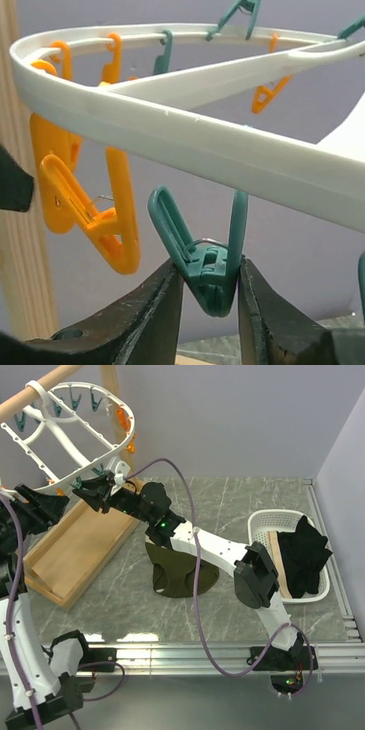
Input: For alignment with the teal clothespin at <201, 249>, what lateral step should the arm take?
Output: Left by 0.2 centimetres.
Input: How far into the scene is the teal clothespin at <201, 249>, counting from the camera?
Output: 13.5 centimetres.
